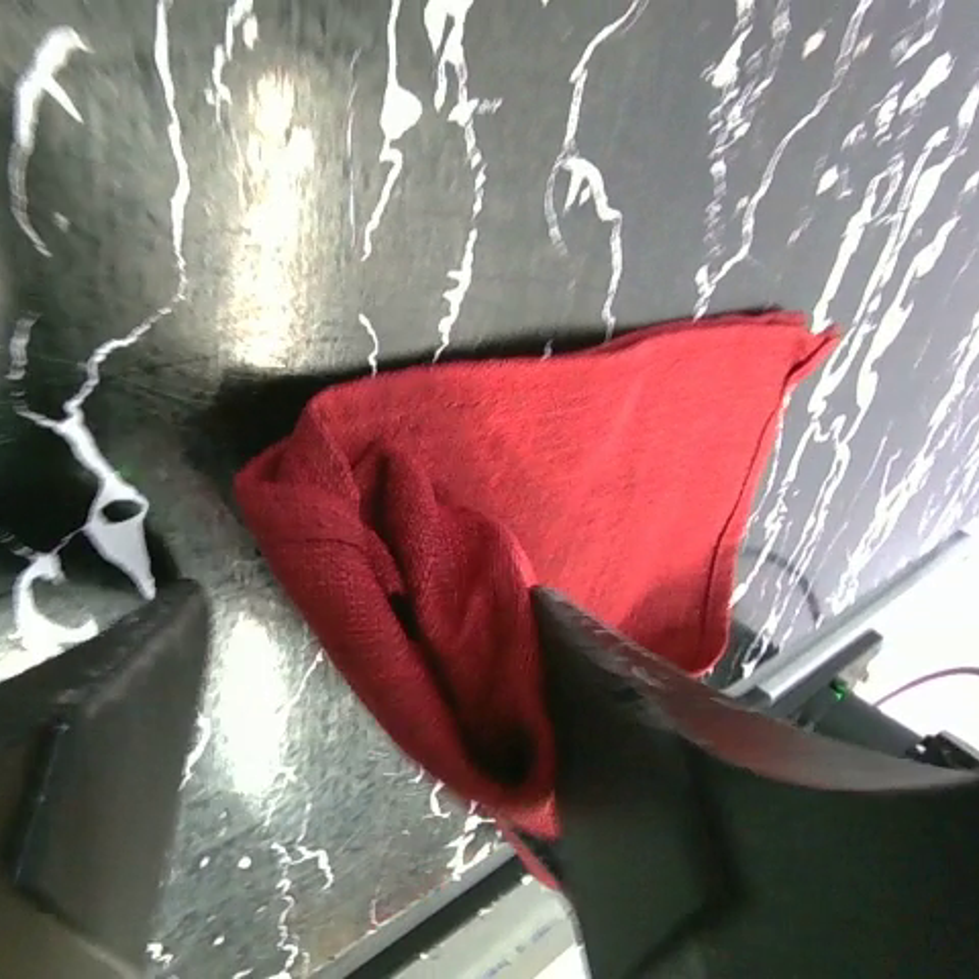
[request] What's the fingertip-to-target distance if the target is the red cloth located at <427, 490>?
[reply] My estimate: 2.4 centimeters.
